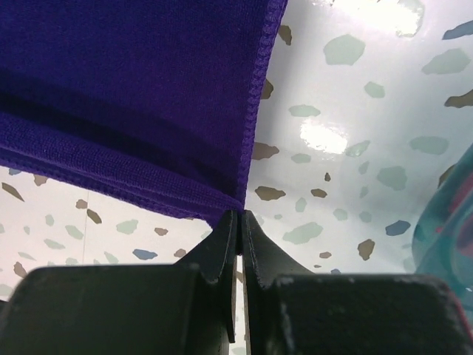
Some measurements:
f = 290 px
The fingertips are 4 cm off the table.
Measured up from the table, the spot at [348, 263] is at 0 cm.
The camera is 16 cm above the table.
